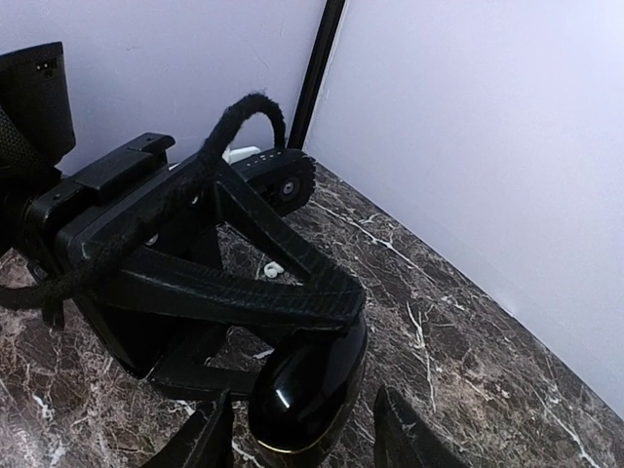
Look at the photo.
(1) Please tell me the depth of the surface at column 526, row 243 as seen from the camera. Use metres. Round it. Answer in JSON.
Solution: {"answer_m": 0.48}
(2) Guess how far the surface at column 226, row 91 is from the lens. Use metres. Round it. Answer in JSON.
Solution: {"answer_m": 0.64}
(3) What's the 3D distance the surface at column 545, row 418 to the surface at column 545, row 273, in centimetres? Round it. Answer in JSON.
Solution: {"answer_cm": 24}
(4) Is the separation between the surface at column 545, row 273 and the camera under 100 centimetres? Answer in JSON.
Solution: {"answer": true}
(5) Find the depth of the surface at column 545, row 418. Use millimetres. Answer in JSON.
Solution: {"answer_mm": 323}
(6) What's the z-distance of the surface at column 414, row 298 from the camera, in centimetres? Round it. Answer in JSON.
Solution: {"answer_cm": 46}
